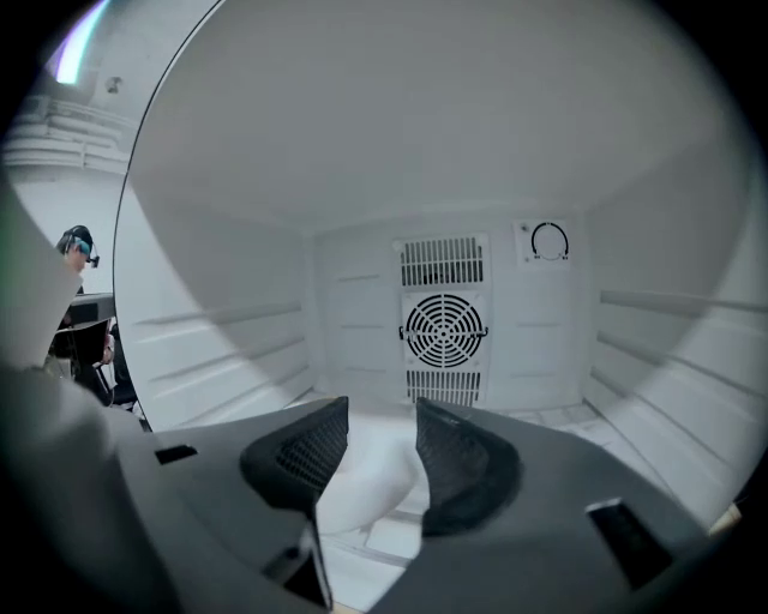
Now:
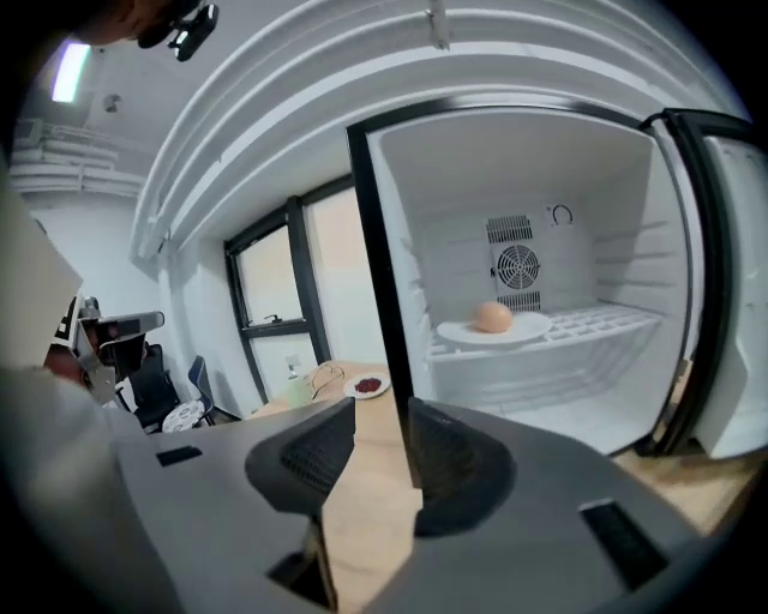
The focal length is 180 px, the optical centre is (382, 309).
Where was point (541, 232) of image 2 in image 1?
[504, 270]
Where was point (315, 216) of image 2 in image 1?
hidden
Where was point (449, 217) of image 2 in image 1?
[346, 240]
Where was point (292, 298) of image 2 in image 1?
hidden
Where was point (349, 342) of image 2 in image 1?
hidden
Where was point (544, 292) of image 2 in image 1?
[489, 374]
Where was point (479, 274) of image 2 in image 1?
[382, 332]
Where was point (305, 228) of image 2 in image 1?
hidden
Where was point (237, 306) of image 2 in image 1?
hidden
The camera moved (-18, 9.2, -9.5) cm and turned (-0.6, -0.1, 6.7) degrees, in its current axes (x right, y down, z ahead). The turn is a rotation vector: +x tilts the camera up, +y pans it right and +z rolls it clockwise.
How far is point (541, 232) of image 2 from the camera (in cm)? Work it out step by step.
Match in image 1: (504, 270)
Lens distortion: too large to triangulate
Depth by eye: about 26.0 cm
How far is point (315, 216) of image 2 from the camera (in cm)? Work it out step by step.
Match in image 1: hidden, so can't triangulate
Depth by eye: about 109.6 cm
